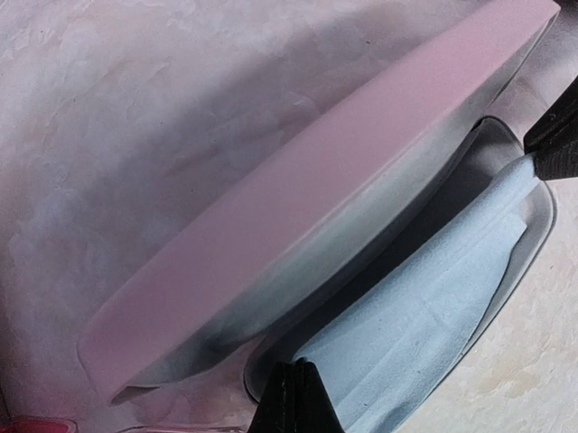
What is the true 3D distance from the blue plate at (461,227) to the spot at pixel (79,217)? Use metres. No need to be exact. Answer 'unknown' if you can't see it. unknown
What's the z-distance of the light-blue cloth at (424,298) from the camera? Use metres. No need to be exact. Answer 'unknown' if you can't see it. 0.12
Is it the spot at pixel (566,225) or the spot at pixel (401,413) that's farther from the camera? spot at pixel (566,225)
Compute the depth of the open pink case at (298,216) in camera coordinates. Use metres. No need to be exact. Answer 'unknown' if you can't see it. 0.05
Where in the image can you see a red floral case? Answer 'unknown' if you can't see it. unknown
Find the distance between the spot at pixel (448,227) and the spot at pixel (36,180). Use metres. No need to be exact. 0.19
